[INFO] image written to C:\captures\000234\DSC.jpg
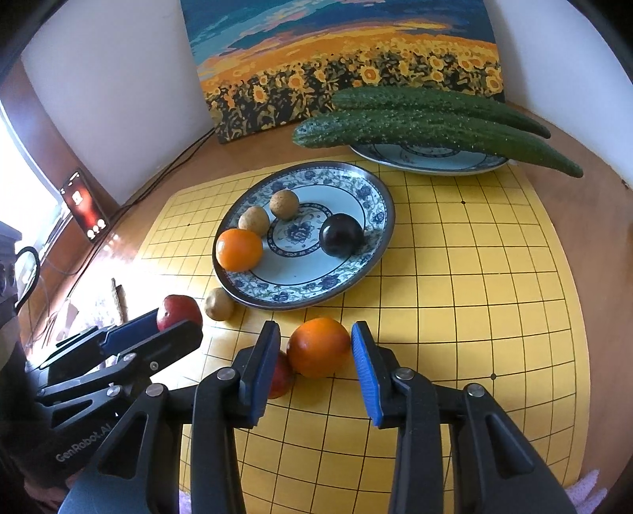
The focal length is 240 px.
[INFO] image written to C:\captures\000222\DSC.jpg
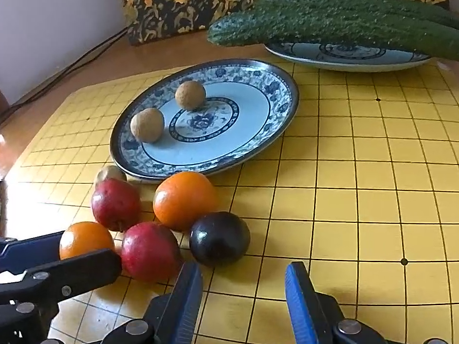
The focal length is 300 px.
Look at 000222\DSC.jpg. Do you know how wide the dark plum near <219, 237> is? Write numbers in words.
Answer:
One inch.
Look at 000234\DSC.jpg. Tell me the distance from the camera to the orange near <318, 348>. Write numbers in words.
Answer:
Four inches.
